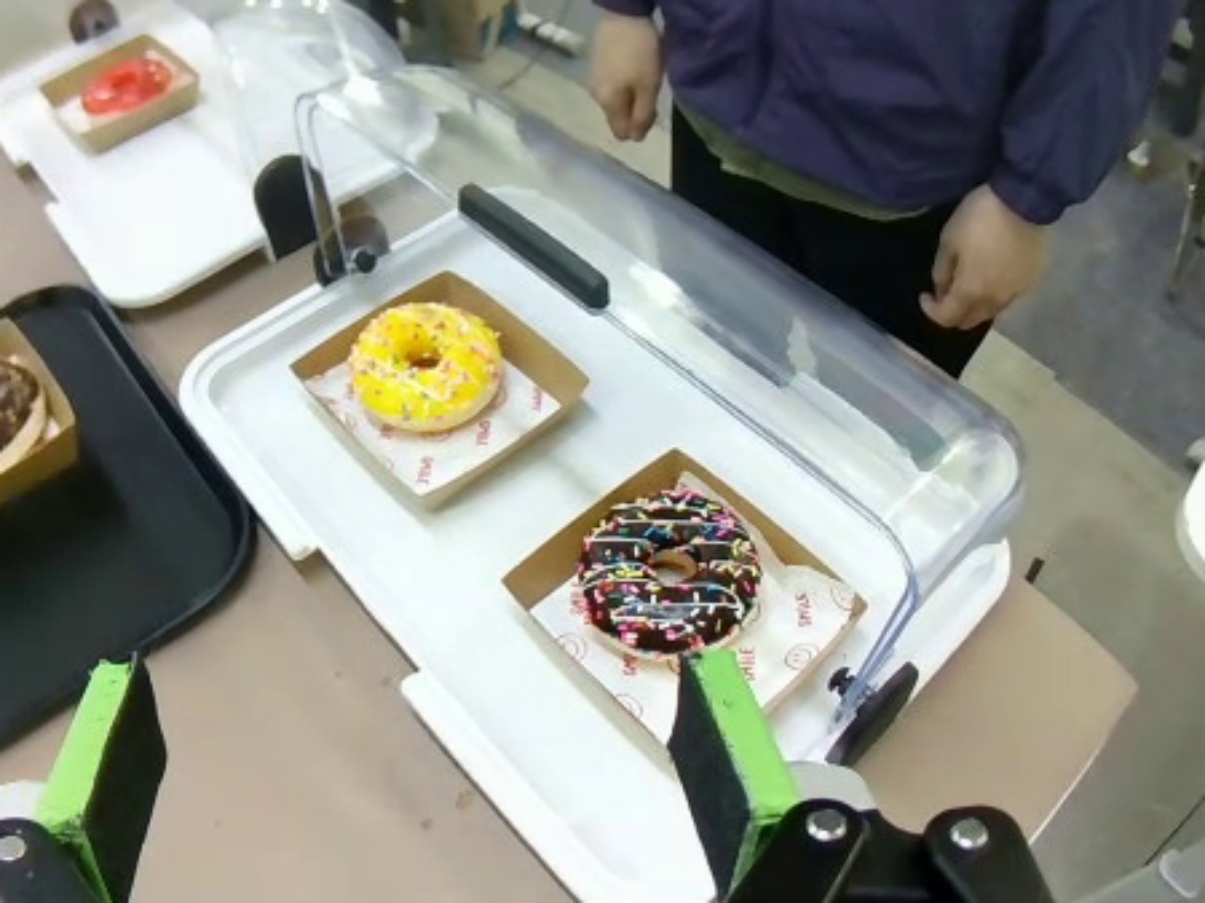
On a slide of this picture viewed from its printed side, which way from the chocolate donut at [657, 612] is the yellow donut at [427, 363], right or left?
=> Left
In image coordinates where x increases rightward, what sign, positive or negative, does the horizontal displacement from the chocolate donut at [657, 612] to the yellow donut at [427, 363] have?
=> Negative
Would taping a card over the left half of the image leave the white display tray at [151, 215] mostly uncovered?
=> No
